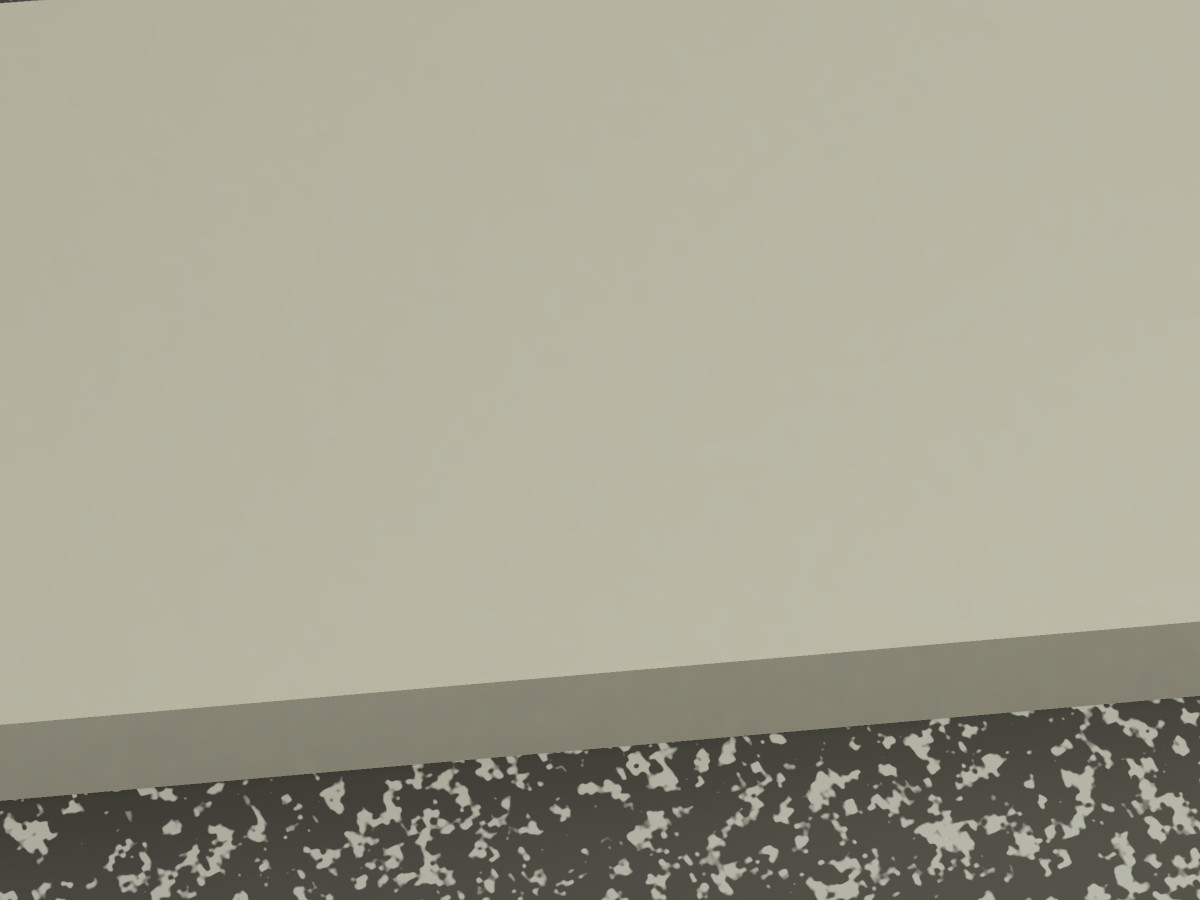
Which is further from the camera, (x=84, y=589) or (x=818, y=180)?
(x=818, y=180)

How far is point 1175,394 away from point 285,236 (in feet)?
0.533

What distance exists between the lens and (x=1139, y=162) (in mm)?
555

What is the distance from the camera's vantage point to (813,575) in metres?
0.510

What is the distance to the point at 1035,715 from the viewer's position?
53.1cm

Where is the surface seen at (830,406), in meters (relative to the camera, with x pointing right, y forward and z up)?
(0.041, 0.527, 0.008)

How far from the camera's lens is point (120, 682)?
1.637 feet

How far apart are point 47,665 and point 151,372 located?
59 mm

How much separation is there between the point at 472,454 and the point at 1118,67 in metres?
0.148

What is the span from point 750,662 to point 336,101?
13.8 cm

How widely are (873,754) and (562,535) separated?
0.068m

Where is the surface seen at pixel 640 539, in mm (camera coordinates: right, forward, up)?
(7, 513, -15)

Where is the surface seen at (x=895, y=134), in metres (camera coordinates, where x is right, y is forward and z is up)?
(0.055, 0.558, 0.059)

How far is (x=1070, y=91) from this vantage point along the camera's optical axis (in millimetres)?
563

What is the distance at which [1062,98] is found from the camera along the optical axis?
562mm

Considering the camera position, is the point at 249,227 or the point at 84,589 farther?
the point at 249,227

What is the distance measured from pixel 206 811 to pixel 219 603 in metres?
0.040

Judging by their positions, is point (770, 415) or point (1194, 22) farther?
point (1194, 22)

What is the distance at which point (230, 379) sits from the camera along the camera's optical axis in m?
0.529

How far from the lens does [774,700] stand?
51.7cm

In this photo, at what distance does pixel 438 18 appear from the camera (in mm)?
571
